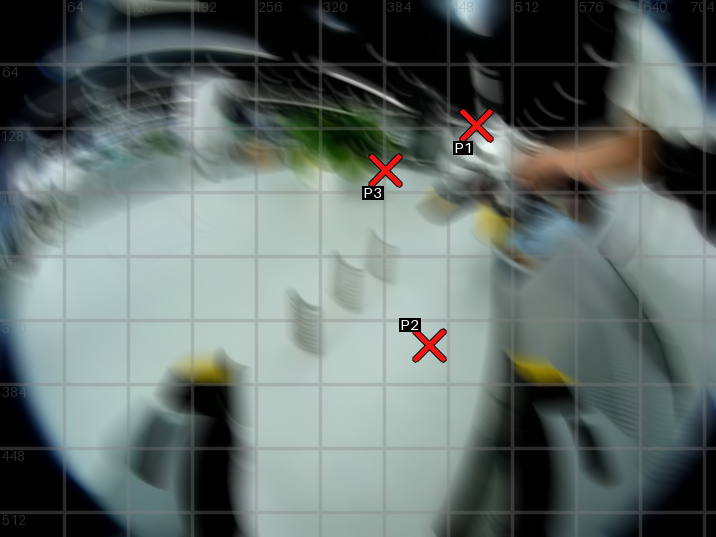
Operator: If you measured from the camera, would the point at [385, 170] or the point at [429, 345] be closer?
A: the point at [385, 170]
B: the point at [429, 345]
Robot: B
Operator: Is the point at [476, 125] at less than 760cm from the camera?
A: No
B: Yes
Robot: B
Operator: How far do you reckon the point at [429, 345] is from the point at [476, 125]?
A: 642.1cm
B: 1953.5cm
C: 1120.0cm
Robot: A
